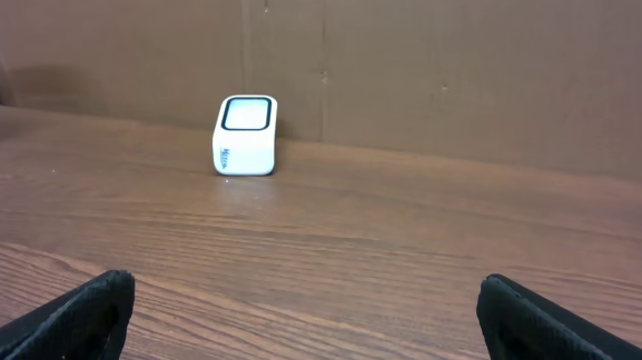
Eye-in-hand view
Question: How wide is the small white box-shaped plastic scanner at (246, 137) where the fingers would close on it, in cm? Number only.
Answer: 9.2

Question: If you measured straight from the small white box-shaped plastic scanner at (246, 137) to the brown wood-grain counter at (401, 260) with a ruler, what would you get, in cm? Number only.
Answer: 27.1

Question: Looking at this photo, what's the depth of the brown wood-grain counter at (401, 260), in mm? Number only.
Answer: 371

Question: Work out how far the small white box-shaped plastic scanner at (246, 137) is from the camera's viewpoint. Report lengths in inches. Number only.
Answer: 20.4

